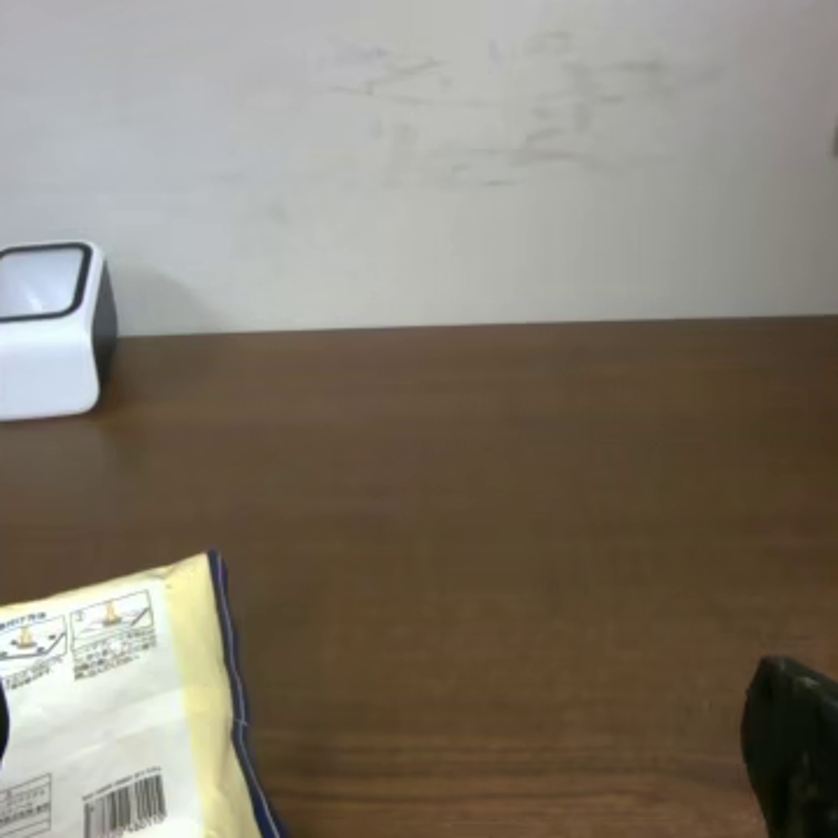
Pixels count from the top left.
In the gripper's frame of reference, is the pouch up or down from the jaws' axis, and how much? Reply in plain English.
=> 130 mm down in the wrist view.
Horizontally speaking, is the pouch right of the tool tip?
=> No
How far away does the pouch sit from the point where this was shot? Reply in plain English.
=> Estimated at 267 mm.
